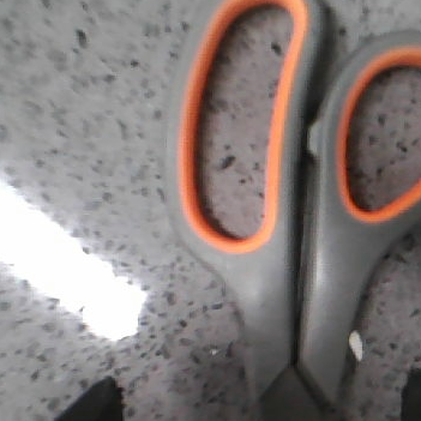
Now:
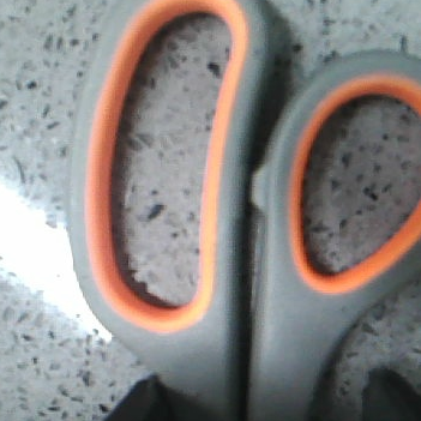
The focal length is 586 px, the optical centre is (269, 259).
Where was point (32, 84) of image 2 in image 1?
[135, 62]
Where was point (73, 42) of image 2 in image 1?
[167, 30]
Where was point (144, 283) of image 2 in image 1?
[218, 220]
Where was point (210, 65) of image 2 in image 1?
[273, 46]
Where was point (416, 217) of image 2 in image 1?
out of view
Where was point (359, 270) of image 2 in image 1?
[392, 205]
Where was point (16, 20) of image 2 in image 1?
[124, 14]
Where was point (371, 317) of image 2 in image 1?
[402, 249]
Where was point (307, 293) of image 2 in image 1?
[351, 221]
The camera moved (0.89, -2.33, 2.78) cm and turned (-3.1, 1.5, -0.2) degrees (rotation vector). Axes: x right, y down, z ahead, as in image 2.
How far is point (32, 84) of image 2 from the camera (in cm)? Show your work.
In image 1: (135, 62)
Lens distortion: small
With the camera's turn undone = (135, 62) rotated by (3.1, -1.5, 0.2) degrees = (117, 24)
Disparity in x = 117 - 32 = 85 px
Pixels from centre = 117 - 269 = -152 px
Depth = (focal length * move right - pixels from centre * move ahead) / disparity = (586 * 0.89 - (-152) * 2.78) / 85 = (521.54 - (-422.56)) / 85 = 944.1 / 85 = 11.1 cm
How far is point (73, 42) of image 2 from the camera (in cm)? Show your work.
In image 1: (167, 30)
Lens distortion: small
With the camera's turn undone = (167, 30) rotated by (3.1, -1.5, 0.2) degrees = (149, -9)
Disparity in x = 149 - 73 = 76 px
Pixels from centre = 149 - 269 = -120 px
Depth = (focal length * move right - pixels from centre * move ahead) / disparity = (586 * 0.89 - (-120) * 2.78) / 76 = (521.54 - (-333.6)) / 76 = 855.14 / 76 = 11.3 cm
